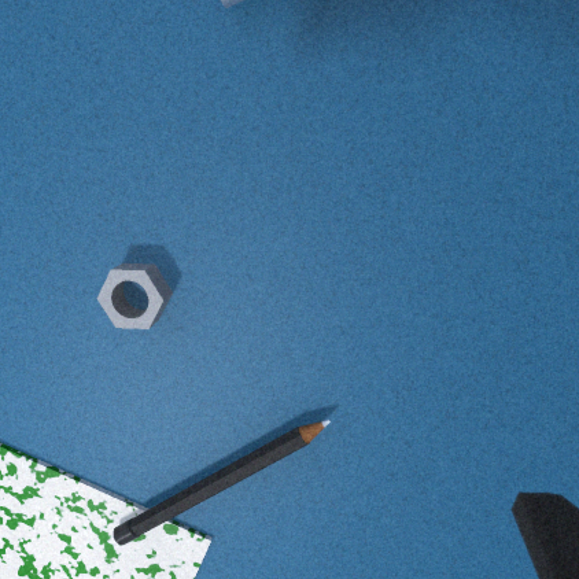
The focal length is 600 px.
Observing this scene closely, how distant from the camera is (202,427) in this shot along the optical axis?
0.684ft

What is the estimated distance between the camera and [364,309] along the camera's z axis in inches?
7.53

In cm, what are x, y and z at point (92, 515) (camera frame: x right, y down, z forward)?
(-7.4, 8.5, 22.1)

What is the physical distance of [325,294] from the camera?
7.54 inches

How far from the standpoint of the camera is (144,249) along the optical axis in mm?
195

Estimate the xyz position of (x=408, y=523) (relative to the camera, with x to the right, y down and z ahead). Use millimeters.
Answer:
(41, 82, 208)

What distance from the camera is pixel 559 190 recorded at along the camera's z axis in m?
0.176

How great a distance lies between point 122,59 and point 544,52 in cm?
11.9

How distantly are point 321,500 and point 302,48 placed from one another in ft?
0.482

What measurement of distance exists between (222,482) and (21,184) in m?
0.120

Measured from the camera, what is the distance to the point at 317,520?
212 mm

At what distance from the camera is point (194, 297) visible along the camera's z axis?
0.197 meters

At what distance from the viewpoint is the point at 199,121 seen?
18.3 centimetres

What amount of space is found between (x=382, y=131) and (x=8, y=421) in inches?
6.56
